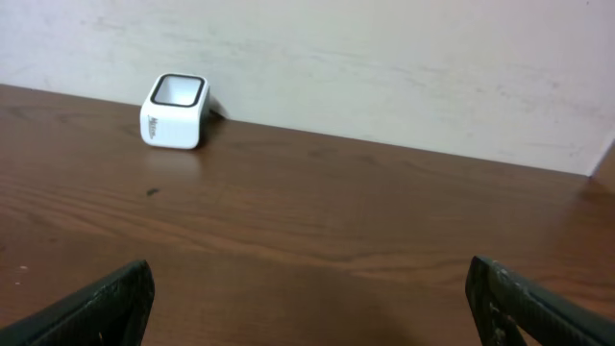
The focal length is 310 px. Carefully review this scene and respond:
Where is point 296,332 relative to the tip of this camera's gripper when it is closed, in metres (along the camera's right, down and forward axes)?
(-0.007, 0.097, 0.160)

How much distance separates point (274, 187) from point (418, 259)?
20.3cm

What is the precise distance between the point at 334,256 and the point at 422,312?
99 millimetres

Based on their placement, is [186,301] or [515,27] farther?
[515,27]

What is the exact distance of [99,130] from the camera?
507mm

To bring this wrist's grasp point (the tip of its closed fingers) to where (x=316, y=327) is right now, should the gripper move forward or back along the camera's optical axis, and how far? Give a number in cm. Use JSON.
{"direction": "forward", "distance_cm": 16.6}

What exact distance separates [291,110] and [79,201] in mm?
364

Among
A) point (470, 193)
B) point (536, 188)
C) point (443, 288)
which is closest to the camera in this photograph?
point (443, 288)

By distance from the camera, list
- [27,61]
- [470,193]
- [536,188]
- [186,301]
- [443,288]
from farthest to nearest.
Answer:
[27,61] > [536,188] > [470,193] > [443,288] > [186,301]

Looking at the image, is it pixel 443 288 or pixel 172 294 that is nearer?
pixel 172 294

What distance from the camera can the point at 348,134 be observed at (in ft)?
1.97

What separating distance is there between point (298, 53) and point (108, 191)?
0.36 m

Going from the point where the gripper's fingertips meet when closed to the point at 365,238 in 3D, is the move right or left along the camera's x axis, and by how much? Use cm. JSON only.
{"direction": "right", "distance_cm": 7.1}

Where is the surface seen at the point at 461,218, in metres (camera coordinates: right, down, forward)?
(0.214, 0.064, 0.424)

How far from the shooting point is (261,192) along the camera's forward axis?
41.8cm

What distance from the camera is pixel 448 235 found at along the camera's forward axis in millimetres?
389

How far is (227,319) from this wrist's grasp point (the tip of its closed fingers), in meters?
0.19

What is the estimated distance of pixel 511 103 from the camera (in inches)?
21.37

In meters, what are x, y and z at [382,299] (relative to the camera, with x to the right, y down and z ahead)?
(0.074, 0.121, 0.294)

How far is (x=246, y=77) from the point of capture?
22.38 inches

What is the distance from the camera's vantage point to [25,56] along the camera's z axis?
0.59 metres

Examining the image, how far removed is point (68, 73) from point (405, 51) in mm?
631

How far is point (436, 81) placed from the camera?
53.7 cm

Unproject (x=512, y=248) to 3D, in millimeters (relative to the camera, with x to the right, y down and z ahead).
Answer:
(258, 95, 383)

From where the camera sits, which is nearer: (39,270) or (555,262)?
(39,270)

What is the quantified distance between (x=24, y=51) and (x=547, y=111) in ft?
3.17

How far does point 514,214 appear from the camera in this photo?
45.1 centimetres
